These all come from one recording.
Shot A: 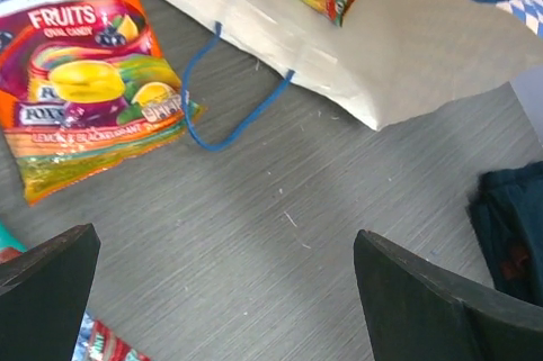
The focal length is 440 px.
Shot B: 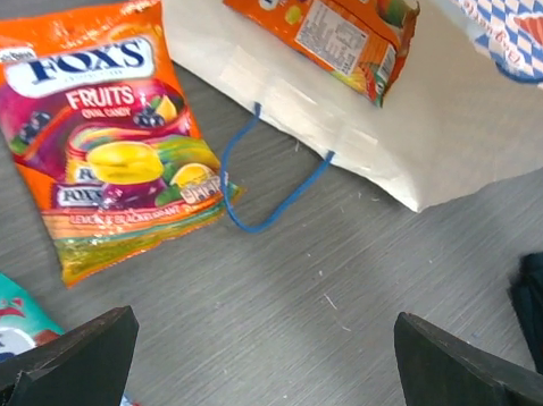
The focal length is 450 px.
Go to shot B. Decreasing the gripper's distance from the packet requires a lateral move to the left.
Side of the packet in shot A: left.
